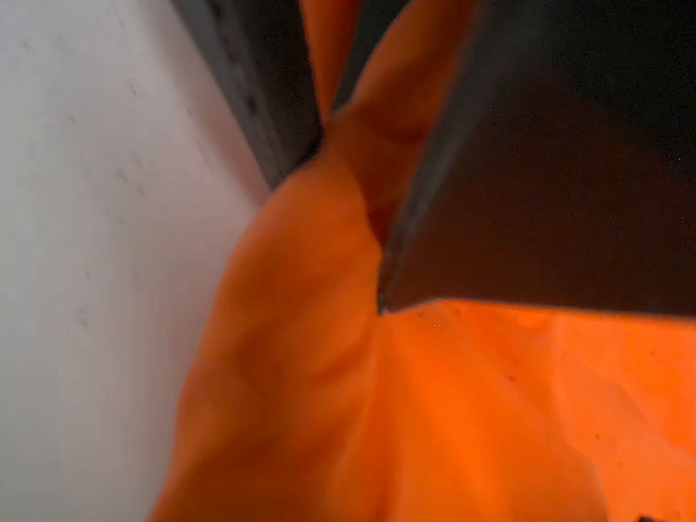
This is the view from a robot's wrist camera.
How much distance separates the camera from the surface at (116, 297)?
Around 0.102 m.
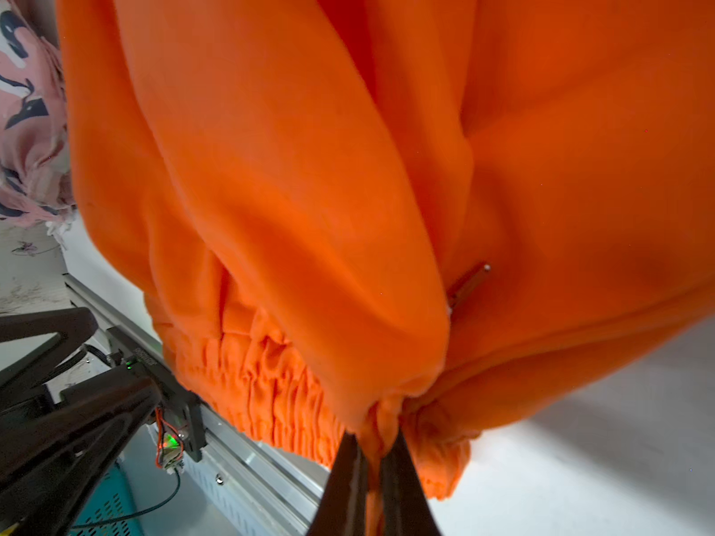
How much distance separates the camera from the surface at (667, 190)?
Around 0.060 m.
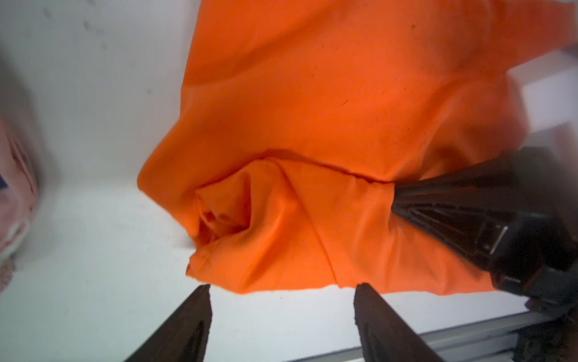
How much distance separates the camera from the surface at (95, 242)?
Around 0.159 m.
